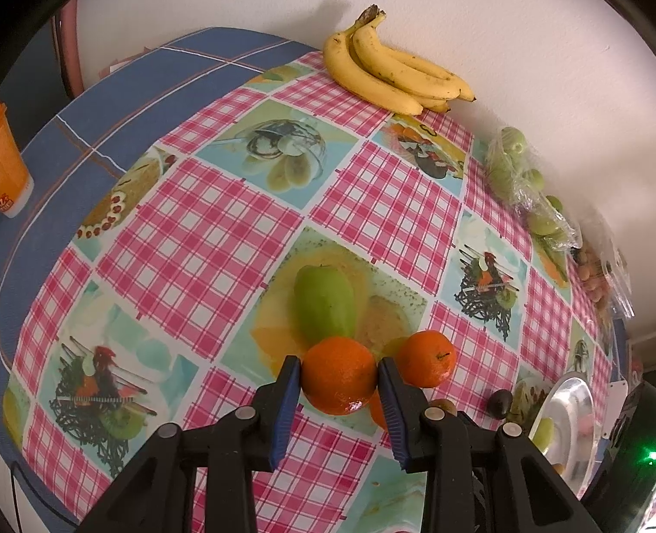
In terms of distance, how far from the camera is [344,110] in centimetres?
27.2

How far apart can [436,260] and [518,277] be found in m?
0.12

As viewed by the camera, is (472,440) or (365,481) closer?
(472,440)

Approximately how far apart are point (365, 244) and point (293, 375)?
130 mm

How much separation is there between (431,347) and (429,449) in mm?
100

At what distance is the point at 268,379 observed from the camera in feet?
0.49

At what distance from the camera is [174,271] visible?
16.0cm

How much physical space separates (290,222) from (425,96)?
253 mm

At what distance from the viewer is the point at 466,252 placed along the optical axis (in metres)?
0.23

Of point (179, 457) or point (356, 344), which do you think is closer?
point (179, 457)

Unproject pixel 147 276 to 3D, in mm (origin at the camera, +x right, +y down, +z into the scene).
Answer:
(-125, 3, 153)

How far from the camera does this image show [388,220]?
8.73 inches

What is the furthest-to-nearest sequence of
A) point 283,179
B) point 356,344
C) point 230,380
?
point 283,179 → point 230,380 → point 356,344

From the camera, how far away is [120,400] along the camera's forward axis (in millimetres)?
116

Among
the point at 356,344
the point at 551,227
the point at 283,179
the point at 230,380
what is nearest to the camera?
the point at 356,344

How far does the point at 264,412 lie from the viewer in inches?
2.89

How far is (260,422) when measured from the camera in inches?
2.73

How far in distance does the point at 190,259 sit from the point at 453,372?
216mm

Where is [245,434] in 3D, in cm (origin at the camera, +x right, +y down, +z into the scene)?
(-2.5, 4.9, 6.4)

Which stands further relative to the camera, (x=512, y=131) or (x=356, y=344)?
(x=512, y=131)

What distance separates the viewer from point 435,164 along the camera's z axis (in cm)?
27.2

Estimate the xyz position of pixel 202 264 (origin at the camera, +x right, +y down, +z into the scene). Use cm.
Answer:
(-8.6, -0.3, 16.7)

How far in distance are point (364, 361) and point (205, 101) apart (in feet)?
0.99
